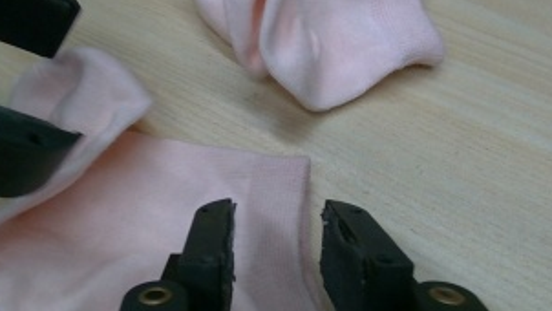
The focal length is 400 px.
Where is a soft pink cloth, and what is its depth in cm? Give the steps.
Position in the image: (335, 39)
Edges: (234, 50), (443, 50)
Apparent size = 443 - 234 = 209 px
Actual size ≈ 7.1 cm
Distance = focal length * actual size / apparent size = 400 * 7.1 / 209 = 13.6 cm
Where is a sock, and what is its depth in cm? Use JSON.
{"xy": [229, 8], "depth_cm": 12.9}
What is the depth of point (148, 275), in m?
0.11
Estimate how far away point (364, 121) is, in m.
0.14
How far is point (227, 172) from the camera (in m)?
0.14
